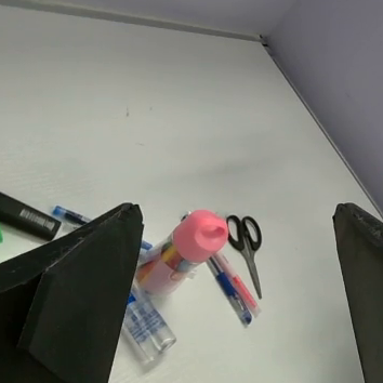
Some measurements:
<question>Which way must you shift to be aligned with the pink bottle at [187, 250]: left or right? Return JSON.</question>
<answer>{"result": "left"}</answer>
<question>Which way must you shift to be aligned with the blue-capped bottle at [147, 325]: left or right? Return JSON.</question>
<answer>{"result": "left"}</answer>
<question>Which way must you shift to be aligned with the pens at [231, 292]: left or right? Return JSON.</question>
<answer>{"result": "left"}</answer>
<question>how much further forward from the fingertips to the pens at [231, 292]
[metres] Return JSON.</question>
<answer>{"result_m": 0.117}</answer>
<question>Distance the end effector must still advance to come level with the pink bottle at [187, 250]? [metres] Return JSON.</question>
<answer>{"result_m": 0.095}</answer>
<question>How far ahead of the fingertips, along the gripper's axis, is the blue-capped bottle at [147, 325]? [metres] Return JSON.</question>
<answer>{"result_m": 0.050}</answer>
